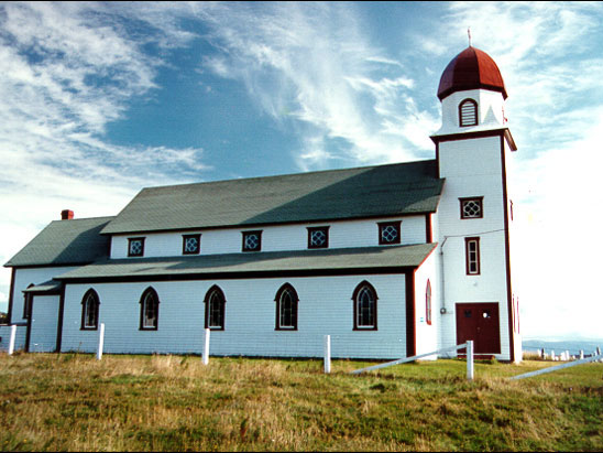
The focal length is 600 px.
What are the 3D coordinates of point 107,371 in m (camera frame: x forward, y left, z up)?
(17.42, 5.70, -4.26)

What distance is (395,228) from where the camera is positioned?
95.9ft

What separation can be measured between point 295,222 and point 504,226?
33.8ft

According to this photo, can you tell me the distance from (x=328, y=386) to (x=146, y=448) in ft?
22.1

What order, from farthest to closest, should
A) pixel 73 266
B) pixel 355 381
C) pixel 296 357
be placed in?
pixel 73 266 → pixel 296 357 → pixel 355 381

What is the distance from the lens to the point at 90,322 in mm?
31301

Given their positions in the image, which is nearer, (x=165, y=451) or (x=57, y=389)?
(x=165, y=451)

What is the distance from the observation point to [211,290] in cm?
2892

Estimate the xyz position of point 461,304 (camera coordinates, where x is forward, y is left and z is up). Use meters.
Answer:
(29.10, -7.80, -3.80)

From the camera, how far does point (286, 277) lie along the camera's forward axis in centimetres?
2735

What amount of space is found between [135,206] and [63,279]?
26.0 feet

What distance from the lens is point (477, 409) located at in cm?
1352

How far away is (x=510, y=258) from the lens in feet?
93.9

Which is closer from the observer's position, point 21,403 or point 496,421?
point 21,403

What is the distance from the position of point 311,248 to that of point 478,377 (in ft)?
46.7

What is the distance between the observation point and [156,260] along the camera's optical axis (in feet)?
109

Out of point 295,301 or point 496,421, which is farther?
point 295,301

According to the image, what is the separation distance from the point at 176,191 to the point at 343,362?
2013cm

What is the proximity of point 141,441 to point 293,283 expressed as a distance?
644 inches

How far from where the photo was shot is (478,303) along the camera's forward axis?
28878mm

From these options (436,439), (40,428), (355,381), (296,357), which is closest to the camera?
(40,428)

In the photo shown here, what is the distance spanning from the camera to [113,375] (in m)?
17.3

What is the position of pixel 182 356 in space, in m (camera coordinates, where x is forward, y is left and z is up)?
(26.15, 5.25, -5.71)
